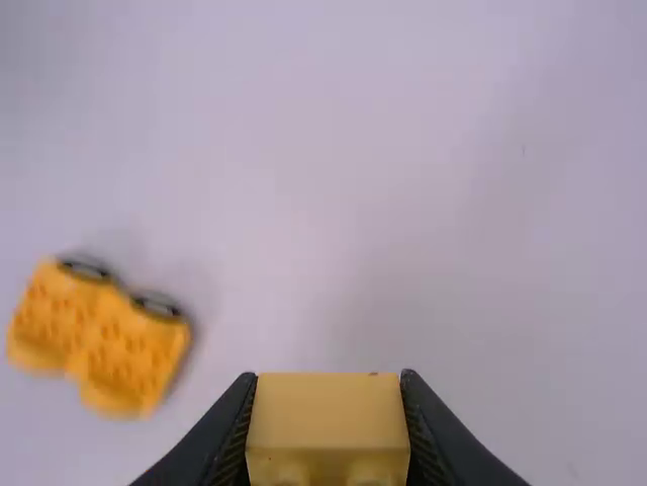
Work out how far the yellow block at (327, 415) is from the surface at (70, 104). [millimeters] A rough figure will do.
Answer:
250 mm.
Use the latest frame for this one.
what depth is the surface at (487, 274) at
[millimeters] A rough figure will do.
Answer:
217 mm.
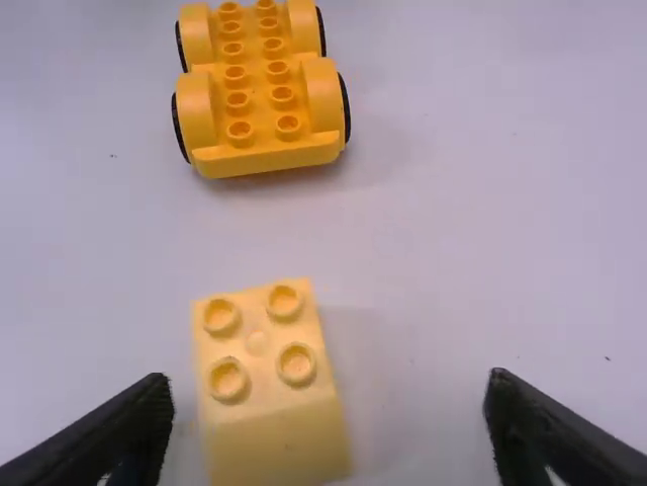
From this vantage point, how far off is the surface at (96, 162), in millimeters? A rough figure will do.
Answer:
159 mm.
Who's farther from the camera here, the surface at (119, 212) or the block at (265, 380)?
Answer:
The surface at (119, 212).
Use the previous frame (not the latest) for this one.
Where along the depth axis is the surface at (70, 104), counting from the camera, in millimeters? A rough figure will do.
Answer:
238 mm.
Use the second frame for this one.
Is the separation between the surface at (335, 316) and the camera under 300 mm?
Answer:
Yes.
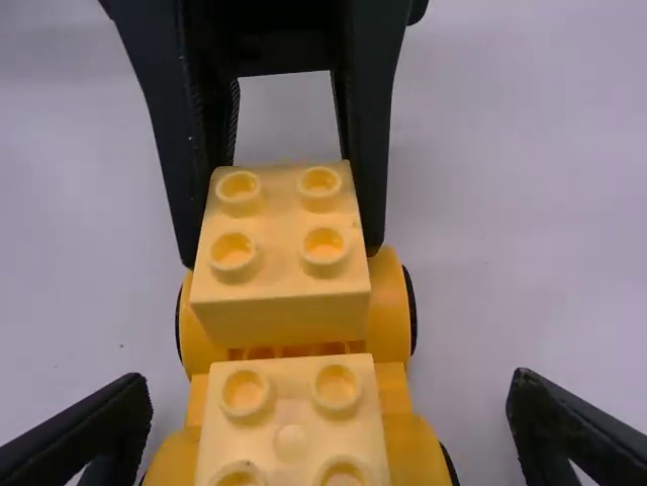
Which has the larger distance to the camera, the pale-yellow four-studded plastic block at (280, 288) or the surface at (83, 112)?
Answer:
The surface at (83, 112).
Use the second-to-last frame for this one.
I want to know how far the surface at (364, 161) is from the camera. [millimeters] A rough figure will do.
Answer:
157 mm.
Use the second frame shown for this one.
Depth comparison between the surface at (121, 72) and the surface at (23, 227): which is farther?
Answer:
The surface at (121, 72).
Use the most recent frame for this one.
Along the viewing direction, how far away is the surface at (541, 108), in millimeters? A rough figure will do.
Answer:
205 mm.
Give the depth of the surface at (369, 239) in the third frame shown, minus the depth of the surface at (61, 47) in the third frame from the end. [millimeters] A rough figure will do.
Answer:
-149 mm.
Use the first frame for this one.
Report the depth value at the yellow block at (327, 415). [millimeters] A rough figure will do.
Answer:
84 mm.
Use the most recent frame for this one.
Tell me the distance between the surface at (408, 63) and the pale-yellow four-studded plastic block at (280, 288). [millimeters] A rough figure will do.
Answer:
215 mm.
